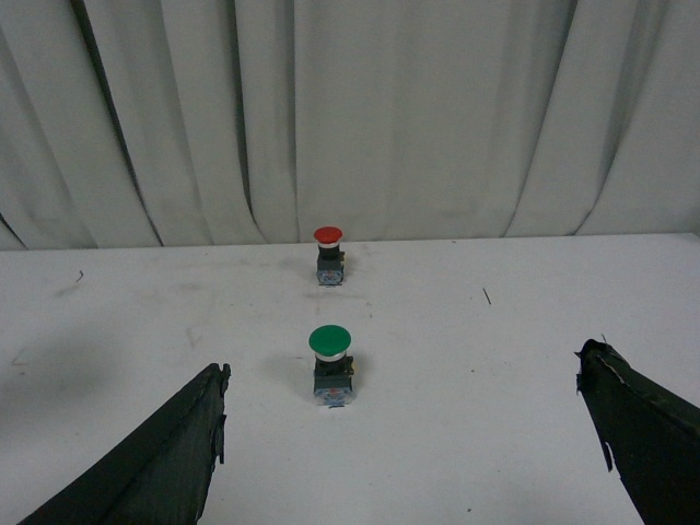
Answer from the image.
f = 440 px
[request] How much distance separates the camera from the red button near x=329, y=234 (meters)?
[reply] approx. 0.580 m
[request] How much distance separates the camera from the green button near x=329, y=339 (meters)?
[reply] approx. 0.391 m
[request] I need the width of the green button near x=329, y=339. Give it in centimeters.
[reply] approx. 3.7 cm
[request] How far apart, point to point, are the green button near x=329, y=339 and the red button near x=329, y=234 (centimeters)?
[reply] approx. 21.8 cm
